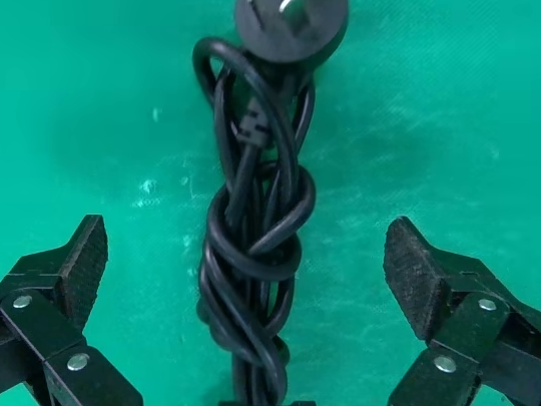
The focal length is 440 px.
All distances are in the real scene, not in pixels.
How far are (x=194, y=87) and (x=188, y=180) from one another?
3.8 centimetres

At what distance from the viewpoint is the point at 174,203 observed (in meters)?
0.18

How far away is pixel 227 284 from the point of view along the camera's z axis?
0.15 meters

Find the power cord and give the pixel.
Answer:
[255,234]

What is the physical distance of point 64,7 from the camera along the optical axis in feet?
0.54

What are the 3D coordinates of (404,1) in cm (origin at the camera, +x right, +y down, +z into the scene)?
(4.9, -7.5, 16.9)

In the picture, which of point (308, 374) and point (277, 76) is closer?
point (277, 76)

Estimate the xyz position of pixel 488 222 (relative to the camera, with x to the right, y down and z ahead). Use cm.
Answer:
(8.8, 0.8, 18.8)

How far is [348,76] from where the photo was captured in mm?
173

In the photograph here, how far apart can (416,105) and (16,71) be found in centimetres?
16.1

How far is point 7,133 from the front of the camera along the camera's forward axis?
6.79 inches

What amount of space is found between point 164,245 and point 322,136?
0.08 metres

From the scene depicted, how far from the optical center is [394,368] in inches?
7.92

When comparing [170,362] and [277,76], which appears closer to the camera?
[277,76]

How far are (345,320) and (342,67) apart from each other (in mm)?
106

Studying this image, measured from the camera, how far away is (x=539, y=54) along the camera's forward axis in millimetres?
175

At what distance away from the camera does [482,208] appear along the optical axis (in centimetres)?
18.7
